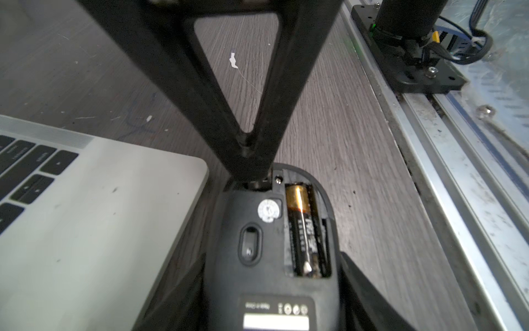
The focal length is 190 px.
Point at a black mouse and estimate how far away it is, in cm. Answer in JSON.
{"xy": [234, 275], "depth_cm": 7.0}
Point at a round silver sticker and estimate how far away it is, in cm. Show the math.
Pixel: (269, 210)
Edges: (257, 210), (280, 210)
Size in the image = 280 - 257 = 23 px
Real size ≈ 1.1 cm
Depth = focal length * real size / size in the image = 190 * 1.1 / 23 = 9.1 cm
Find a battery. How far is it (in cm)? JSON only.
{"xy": [303, 229], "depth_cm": 8.0}
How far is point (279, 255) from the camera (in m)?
0.075
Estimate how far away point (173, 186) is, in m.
0.118
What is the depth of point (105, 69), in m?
0.200
